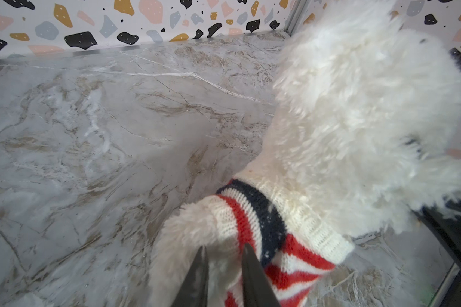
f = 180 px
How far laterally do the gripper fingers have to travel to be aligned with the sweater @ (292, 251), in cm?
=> Looks like 3.8cm to the right.
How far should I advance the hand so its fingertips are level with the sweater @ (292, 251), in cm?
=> Around 0.6cm to go.
